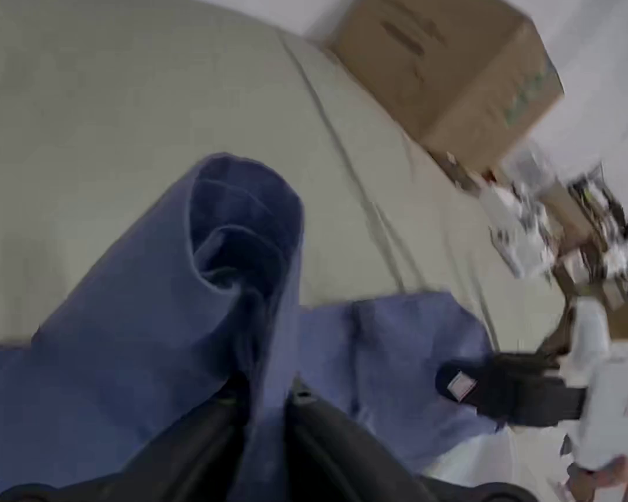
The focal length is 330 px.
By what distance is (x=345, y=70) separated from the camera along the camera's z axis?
966 mm

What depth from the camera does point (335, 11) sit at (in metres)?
1.00

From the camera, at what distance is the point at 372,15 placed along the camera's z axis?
3.073 ft

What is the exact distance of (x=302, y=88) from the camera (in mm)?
622

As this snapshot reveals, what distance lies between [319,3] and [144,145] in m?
1.03

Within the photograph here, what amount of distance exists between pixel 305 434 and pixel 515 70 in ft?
3.38

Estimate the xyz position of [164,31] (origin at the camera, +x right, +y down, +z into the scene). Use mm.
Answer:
(-262, -407, 478)

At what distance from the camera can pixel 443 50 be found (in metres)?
0.77

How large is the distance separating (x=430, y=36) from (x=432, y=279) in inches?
29.91

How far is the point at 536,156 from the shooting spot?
3.930ft

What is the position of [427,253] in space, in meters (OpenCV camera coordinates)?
(0.169, 0.004, 0.481)

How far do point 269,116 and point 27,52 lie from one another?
363 millimetres

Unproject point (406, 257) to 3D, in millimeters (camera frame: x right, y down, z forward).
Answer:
(124, 9, 436)

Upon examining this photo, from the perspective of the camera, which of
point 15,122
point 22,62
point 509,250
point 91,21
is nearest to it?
point 15,122

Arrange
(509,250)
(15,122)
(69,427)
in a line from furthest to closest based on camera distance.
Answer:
(509,250) → (15,122) → (69,427)

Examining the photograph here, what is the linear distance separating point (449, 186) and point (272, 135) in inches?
20.73

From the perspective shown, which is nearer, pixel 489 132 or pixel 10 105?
pixel 10 105

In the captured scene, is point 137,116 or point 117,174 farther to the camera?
point 137,116

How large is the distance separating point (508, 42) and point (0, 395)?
1.04 metres

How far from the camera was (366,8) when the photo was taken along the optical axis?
953mm

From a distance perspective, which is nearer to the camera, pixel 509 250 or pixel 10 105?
pixel 10 105

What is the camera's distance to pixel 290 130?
47.5 centimetres

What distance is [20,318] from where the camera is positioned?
0.15 meters
